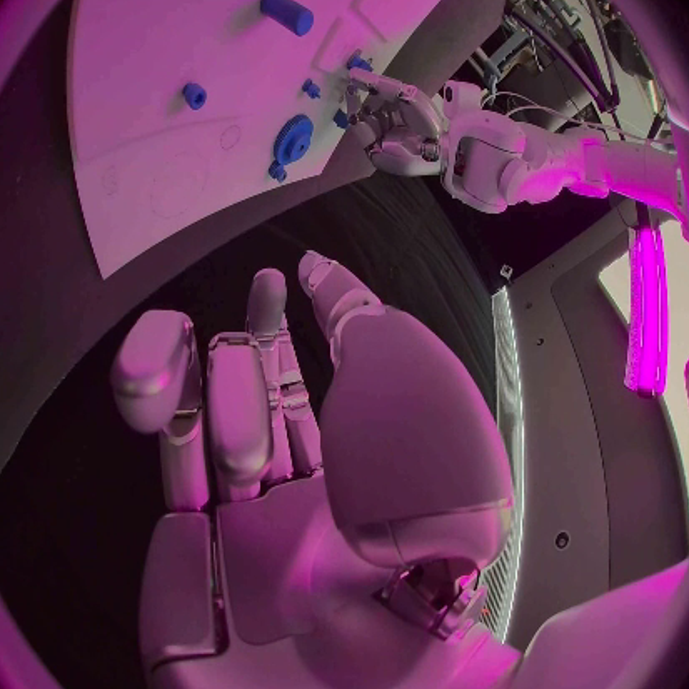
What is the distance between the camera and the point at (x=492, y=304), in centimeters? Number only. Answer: 236.5
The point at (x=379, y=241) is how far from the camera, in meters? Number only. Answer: 1.240
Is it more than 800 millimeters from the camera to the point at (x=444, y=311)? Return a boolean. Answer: True
